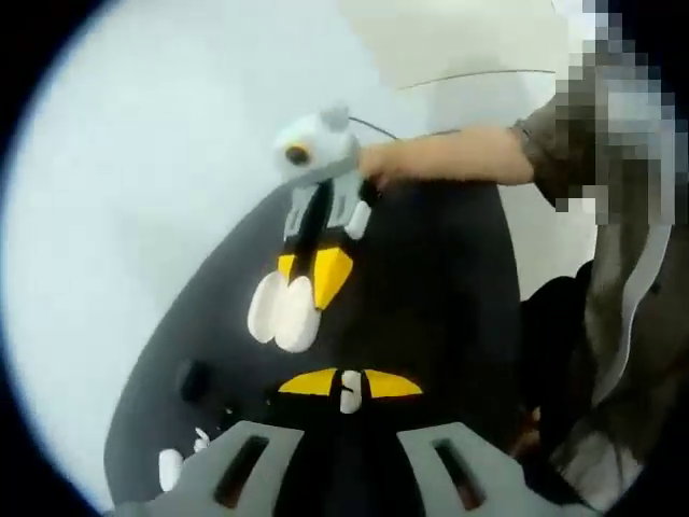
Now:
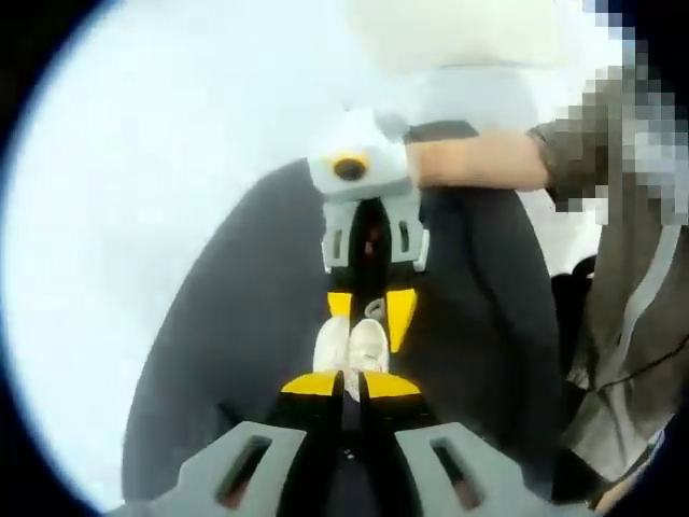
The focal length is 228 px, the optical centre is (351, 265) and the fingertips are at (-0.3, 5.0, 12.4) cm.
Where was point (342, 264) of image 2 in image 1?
[294, 233]
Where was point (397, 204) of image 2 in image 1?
[342, 182]
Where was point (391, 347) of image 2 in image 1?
[315, 300]
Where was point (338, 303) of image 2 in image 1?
[283, 264]
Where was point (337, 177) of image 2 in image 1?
[290, 163]
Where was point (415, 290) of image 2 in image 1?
[349, 255]
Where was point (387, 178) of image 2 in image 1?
[332, 160]
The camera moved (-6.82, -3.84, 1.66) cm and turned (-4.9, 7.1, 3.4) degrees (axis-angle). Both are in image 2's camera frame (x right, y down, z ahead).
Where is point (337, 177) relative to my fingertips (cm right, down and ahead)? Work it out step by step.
In image 1: (290, 163)
Lens distortion: small
Without the rotation = (290, 163) rotated by (4.9, -7.1, -3.4) degrees = (248, 138)
Parallax in x = 248 - 337 = -89 px
Pixels from centre = 248 - 351 = -103 px
Depth = (focal length * move right - pixels from centre * move ahead) / parallax = (228 * (-6.82) - (-103) * 1.66) / (-89) = (-1554.96 - (-170.98)) / (-89) = -1383.98 / (-89) = 15.6 cm
Right of the camera ~ -1.0 cm
Down from the camera ~ -6.3 cm
From the fingertips = (right, down, depth) - fingertips = (-1.0, -6.3, 15.6) - (-0.3, 5.0, 12.4) = (-0.7, -11.3, 3.2) cm
Is that point where the fingertips would close? no
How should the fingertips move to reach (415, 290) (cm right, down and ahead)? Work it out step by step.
In image 1: (349, 255)
Lens distortion: small
Without the rotation = (349, 255) rotated by (4.9, -7.1, -3.4) degrees = (319, 236)
Parallax in x = 319 - 415 = -96 px
Pixels from centre = 319 - 351 = -32 px
Depth = (focal length * move right - pixels from centre * move ahead) / parallax = (228 * (-6.82) - (-32) * 1.66) / (-96) = (-1554.96 - (-53.12)) / (-96) = -1501.84 / (-96) = 15.6 cm
Right of the camera = (x - centre x) * depth / focal length = (415 - 351) * 15.6 / 228 = 4.4 cm
Down from the camera = (y - centre y) * depth / focal length = (290 - 265) * 15.6 / 228 = 1.7 cm
From the fingertips = (right, down, depth) - fingertips = (4.4, 1.7, 15.6) - (-0.3, 5.0, 12.4) = (4.7, -3.3, 3.2) cm
Is that point where the fingertips would close? no
